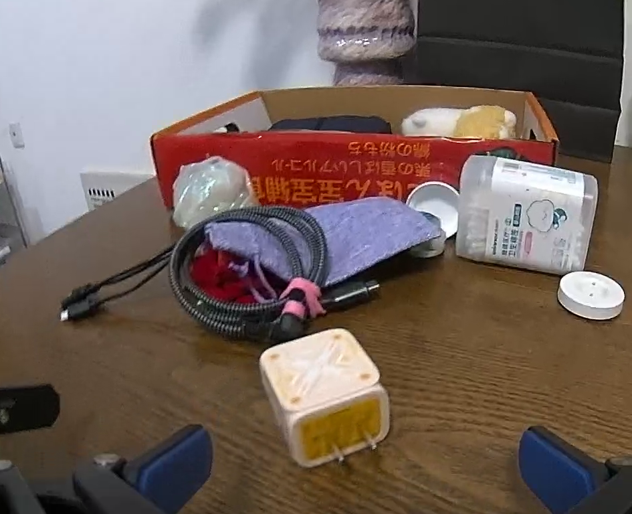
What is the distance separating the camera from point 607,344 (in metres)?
0.224

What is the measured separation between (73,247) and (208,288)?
207 millimetres

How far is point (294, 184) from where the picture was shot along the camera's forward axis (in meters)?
0.384

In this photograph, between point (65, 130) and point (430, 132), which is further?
point (65, 130)

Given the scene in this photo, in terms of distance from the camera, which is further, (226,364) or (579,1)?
(579,1)

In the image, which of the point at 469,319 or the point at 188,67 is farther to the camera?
the point at 188,67

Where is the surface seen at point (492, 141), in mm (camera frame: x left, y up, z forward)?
(-118, 81, 317)

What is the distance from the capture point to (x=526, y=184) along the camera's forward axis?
268 millimetres

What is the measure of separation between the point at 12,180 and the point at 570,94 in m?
1.713

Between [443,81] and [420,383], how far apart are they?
46.3 centimetres

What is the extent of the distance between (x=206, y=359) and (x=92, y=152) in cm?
114.2

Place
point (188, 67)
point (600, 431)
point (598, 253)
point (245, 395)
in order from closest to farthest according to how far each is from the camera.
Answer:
point (600, 431)
point (245, 395)
point (598, 253)
point (188, 67)

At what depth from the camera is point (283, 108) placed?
1.935 ft

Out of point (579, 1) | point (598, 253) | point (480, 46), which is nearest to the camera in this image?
point (598, 253)

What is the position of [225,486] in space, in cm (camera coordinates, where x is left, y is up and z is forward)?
(3.7, -8.7, 17.6)

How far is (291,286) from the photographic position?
0.263m

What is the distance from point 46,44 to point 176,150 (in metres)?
1.086

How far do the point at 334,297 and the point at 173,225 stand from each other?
0.203m

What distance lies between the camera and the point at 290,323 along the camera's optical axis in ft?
0.802

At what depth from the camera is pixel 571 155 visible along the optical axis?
516mm

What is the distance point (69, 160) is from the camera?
1.277 m

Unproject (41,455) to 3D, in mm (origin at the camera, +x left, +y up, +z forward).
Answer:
(132, -88, 195)

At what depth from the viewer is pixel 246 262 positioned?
0.274m
